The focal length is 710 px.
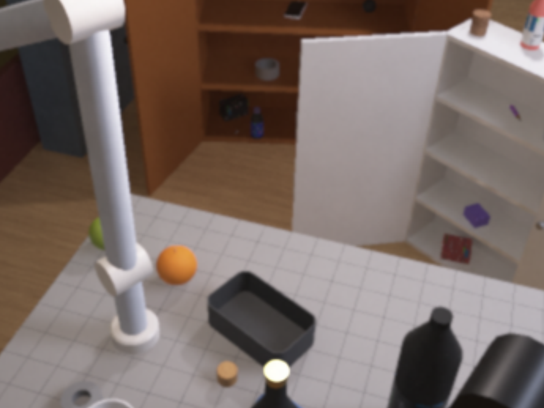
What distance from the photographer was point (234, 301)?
1378 mm

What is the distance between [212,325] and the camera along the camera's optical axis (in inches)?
52.26

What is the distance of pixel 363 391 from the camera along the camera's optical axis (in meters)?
1.234

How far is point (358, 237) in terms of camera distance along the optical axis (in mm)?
2656

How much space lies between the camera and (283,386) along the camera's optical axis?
90.9cm

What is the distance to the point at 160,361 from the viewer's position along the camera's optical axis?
4.178 feet

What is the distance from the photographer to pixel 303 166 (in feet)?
7.830

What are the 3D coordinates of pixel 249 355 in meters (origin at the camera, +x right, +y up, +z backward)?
(-0.040, -0.275, -1.281)

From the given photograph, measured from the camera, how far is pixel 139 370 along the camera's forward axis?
125.8 centimetres

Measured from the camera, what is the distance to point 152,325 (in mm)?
1291
